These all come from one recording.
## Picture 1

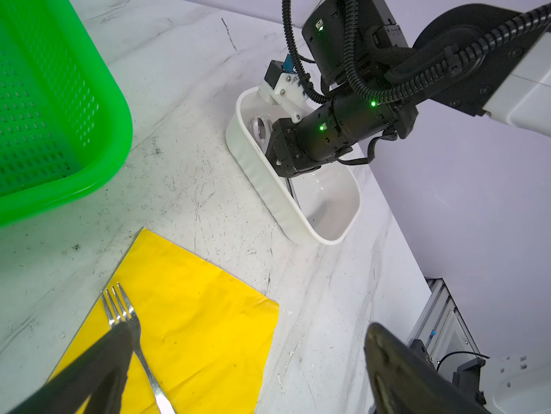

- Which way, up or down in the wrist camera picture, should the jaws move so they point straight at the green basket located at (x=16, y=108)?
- Up
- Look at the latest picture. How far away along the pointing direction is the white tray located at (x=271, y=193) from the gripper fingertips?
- 24.5 cm
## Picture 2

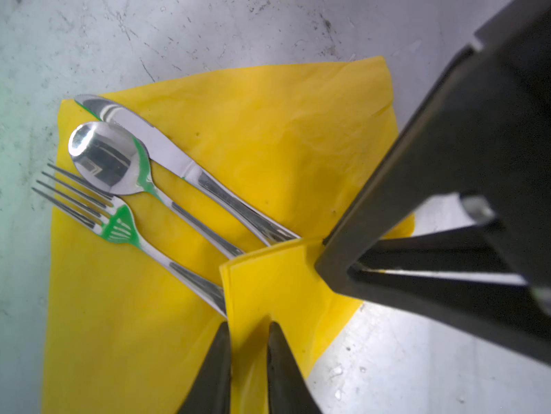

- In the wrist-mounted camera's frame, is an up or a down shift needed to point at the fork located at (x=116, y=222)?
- Up
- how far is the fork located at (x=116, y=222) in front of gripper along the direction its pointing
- 5.5 cm
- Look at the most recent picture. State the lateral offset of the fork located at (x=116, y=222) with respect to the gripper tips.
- Left: 7.6 cm
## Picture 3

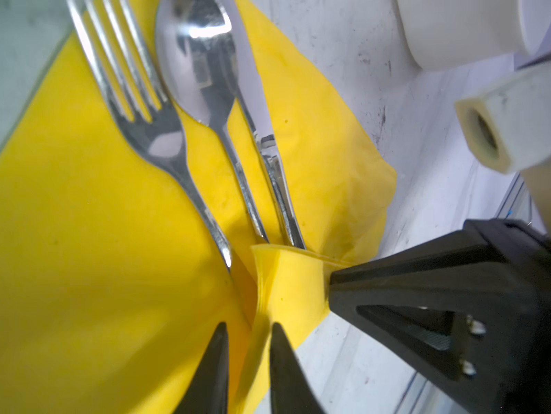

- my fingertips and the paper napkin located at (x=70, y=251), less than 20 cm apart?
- Yes
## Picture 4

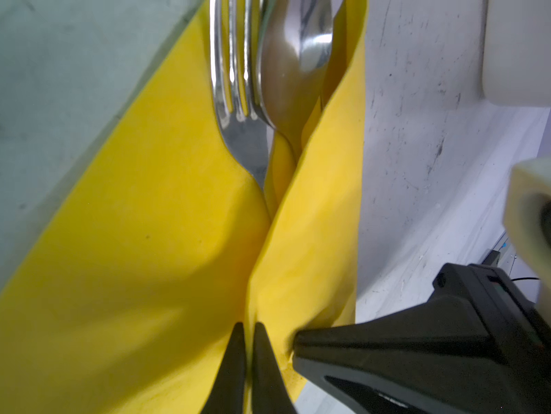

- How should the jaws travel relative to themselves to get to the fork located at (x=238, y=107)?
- Left: 0.4 cm, up: 8.0 cm, forward: 2.3 cm
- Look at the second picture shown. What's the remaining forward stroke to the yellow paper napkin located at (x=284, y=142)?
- 6.9 cm
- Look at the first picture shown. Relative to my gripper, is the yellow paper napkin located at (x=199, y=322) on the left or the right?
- Left
